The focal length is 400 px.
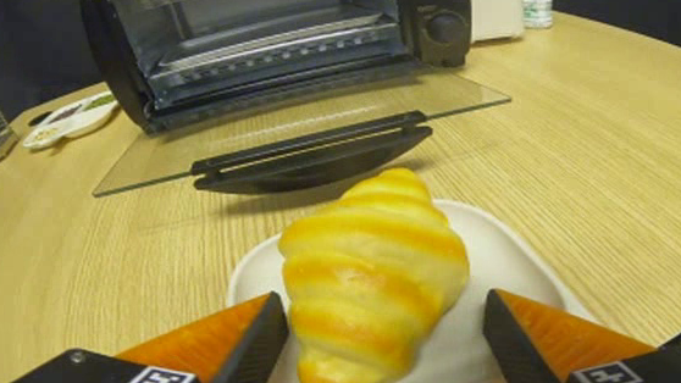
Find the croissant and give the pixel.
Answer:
[372,282]

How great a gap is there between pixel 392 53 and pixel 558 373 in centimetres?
36.9

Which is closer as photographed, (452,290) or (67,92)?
(452,290)

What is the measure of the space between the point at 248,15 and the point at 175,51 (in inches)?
5.34

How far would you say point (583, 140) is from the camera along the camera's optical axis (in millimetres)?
256

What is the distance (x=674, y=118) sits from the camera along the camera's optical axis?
0.256m

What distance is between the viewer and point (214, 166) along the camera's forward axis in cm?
23.0

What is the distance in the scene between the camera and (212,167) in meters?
0.230

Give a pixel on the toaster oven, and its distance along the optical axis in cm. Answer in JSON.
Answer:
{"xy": [277, 25], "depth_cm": 44.9}

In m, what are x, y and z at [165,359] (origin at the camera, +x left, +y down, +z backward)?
(0.053, 0.057, -0.100)

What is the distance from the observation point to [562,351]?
0.301 feet

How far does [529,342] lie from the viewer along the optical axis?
0.102 meters

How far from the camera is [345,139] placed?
234 mm

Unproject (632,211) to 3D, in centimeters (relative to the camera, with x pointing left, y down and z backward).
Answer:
(-17.0, 1.7, -19.0)

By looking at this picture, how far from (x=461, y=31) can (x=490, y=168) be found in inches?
8.02

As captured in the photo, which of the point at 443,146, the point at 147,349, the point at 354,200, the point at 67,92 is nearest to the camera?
the point at 147,349

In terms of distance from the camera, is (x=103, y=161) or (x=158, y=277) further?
(x=103, y=161)

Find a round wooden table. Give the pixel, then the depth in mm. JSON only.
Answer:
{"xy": [643, 123], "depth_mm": 259}

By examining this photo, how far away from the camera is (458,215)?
203mm

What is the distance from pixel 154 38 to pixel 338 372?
0.424m
